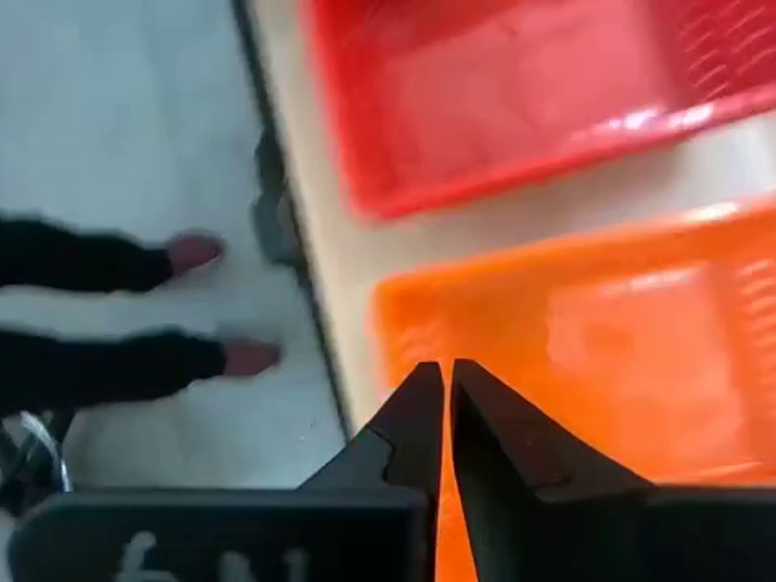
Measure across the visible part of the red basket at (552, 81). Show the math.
Real span ≈ 14.6 cm
Edges: (330, 109), (768, 109)
Span in pixels = 768 − 330 = 438 px
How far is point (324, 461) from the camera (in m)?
1.210
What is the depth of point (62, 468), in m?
1.213
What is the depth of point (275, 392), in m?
1.240
